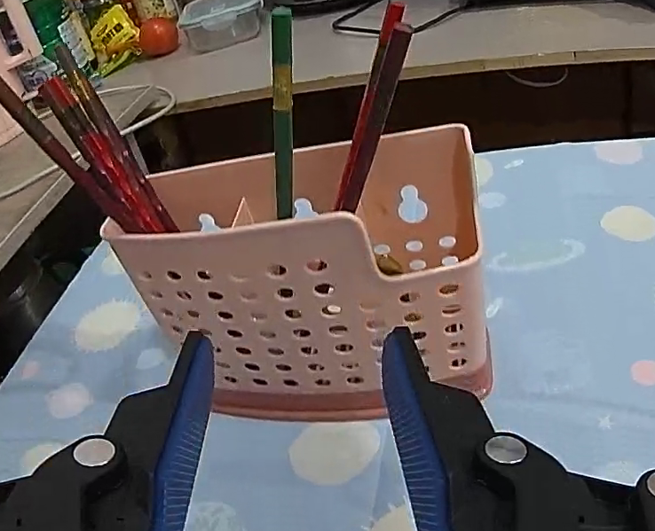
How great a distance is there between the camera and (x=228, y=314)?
284 millimetres

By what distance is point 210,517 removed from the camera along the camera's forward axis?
0.29 meters

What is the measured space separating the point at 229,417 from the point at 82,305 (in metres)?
0.21

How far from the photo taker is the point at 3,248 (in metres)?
0.46

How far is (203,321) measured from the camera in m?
0.29

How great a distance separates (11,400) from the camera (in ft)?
1.27

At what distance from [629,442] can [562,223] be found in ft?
0.65

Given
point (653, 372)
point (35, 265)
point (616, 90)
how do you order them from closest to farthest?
point (653, 372)
point (35, 265)
point (616, 90)

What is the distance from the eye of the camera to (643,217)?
38.2 centimetres

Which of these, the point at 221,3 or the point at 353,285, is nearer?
the point at 353,285

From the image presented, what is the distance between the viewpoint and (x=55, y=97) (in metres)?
0.26

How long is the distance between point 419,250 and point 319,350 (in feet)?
0.26

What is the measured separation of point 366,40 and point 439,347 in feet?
1.92

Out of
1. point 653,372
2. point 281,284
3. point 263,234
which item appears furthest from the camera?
point 653,372

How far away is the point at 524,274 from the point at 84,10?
991 millimetres

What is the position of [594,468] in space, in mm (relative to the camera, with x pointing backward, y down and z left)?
(-251, 109, -139)

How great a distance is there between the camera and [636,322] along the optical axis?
1.023ft

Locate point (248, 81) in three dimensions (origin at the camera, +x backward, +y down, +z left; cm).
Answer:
(-71.6, -25.1, 10.6)

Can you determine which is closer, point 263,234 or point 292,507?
point 263,234

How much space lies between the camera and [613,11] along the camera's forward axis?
669 millimetres

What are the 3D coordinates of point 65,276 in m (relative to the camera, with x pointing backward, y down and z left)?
(-0.717, 0.021, 0.369)

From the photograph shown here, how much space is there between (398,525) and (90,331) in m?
0.30

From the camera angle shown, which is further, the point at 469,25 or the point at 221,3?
the point at 221,3
